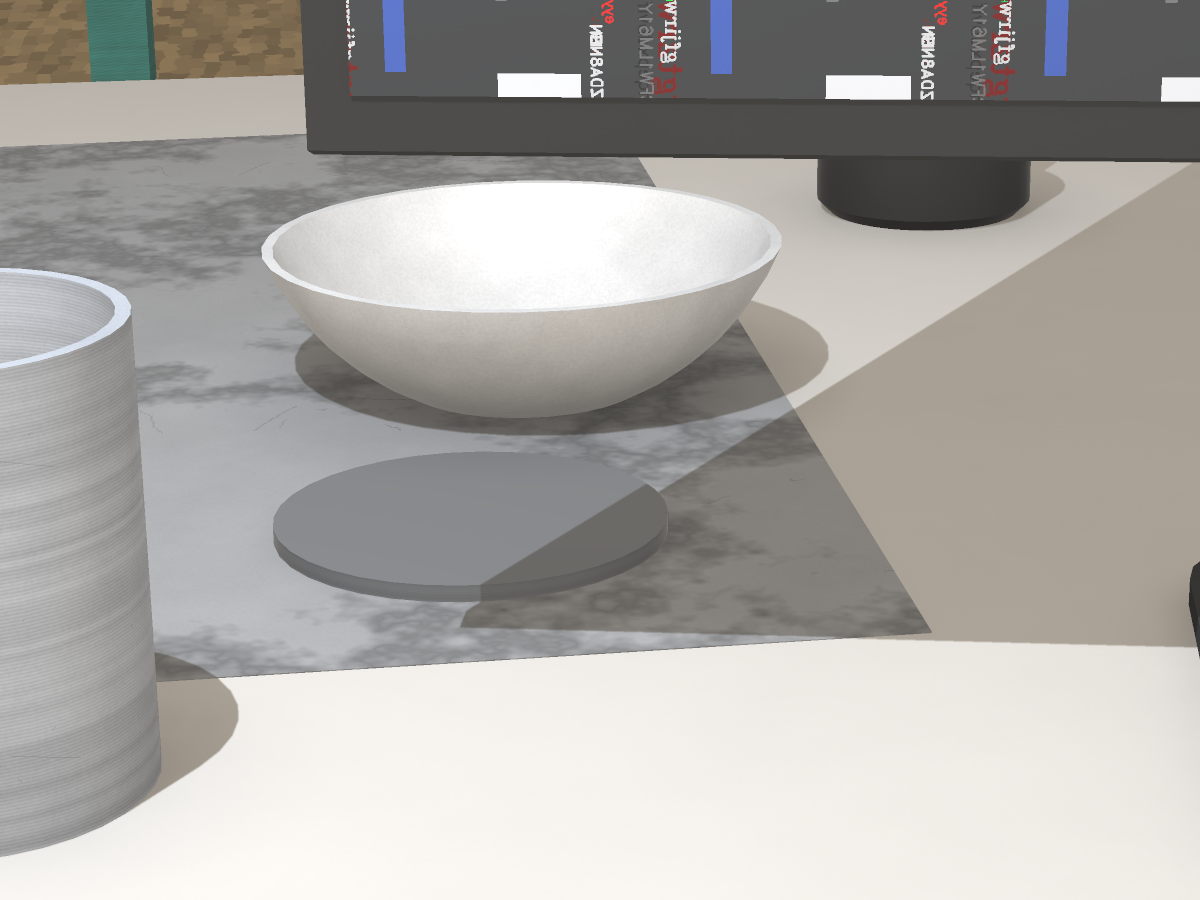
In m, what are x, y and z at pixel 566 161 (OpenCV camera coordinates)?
(-0.012, -0.104, 1.091)

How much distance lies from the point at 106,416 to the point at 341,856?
0.302 ft

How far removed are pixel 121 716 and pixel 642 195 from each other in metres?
0.347

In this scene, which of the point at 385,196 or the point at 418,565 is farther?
the point at 385,196

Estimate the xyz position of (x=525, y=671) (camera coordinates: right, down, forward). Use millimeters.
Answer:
(-16, 47, 642)

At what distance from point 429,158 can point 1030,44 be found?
0.551 meters

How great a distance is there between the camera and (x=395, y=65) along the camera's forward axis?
1.910ft

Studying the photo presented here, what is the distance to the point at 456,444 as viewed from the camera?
0.787m

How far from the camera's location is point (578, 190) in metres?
0.887

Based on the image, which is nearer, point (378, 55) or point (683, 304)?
point (378, 55)

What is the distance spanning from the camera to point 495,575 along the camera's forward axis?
684 millimetres

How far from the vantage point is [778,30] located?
572 millimetres

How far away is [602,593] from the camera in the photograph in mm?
684

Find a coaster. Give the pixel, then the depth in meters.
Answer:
(470, 526), 0.715 meters

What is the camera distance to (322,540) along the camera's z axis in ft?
2.323

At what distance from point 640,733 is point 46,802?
121 mm

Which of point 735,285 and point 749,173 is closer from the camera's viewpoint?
point 735,285

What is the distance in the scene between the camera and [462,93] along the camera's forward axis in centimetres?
58.2
